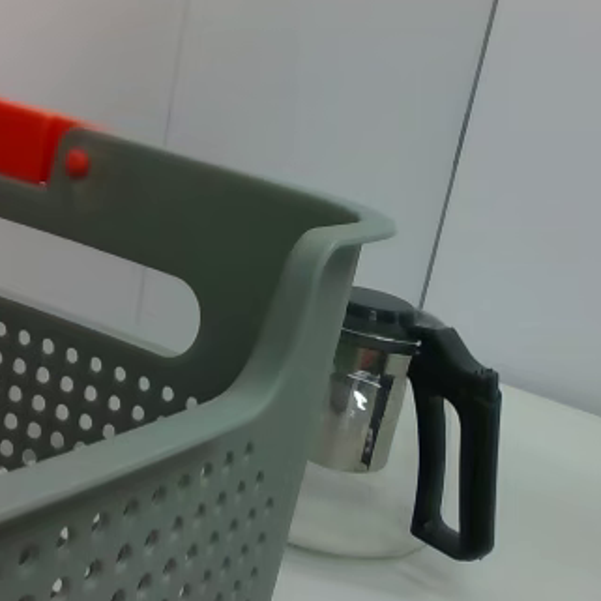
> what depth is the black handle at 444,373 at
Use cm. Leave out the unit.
52.7
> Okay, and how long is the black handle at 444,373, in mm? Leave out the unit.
109
